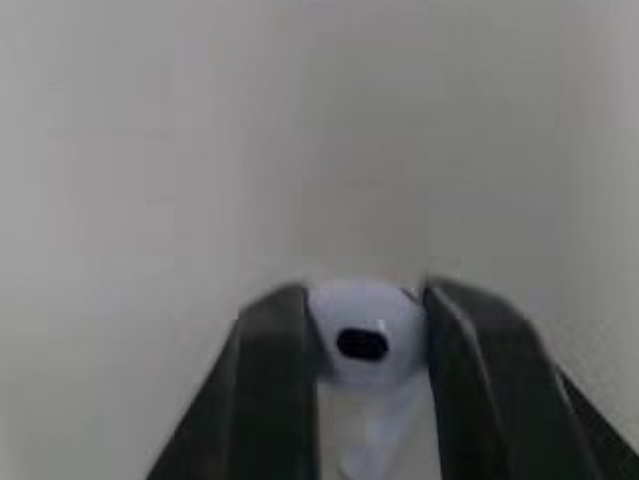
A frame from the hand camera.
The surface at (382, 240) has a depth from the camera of 10.8 centimetres.
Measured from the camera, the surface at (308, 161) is 10.7 centimetres away.
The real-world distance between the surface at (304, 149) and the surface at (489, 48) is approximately 2.9 centimetres.
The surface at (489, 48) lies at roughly 10.8 centimetres from the camera.
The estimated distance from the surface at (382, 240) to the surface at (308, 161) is 1.5 centimetres.
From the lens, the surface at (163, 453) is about 7.2 centimetres away.
